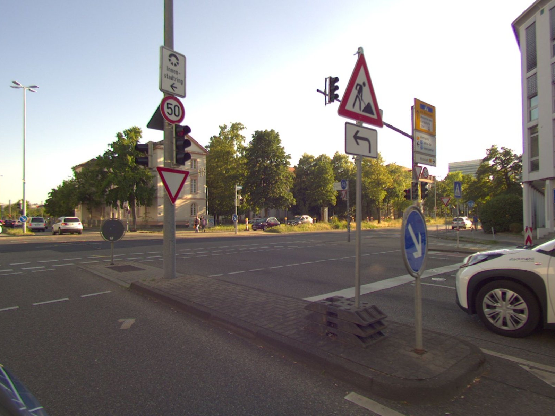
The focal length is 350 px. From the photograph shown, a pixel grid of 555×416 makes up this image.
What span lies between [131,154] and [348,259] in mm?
51248

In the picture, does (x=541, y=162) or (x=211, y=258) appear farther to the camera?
(x=541, y=162)

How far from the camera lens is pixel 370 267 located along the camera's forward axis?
10.1 m

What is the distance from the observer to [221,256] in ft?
43.0

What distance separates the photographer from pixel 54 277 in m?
8.35

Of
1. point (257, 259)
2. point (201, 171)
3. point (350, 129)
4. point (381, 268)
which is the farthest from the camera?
point (201, 171)

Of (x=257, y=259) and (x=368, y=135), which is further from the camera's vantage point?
(x=257, y=259)

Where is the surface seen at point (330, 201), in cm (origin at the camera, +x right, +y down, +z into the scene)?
(1067, -121, 7009)

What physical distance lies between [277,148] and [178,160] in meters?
16.9

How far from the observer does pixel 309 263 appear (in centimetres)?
1079

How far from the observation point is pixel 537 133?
25.3 meters

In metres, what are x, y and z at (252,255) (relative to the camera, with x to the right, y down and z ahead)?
(-0.97, 1.79, 13.53)

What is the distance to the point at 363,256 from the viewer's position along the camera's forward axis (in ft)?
44.0

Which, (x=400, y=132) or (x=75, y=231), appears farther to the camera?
(x=75, y=231)

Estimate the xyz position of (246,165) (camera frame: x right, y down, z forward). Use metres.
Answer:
(-5.50, -7.36, 61.13)

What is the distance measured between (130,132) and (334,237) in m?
41.6

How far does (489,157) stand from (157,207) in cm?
4903

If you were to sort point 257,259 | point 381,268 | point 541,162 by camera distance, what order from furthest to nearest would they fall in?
point 541,162 > point 257,259 > point 381,268

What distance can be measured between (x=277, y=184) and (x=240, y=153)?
12281 mm

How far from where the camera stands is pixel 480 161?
151 ft

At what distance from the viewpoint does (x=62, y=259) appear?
12.1m

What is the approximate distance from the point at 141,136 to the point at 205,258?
160 feet

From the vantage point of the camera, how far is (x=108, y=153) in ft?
179
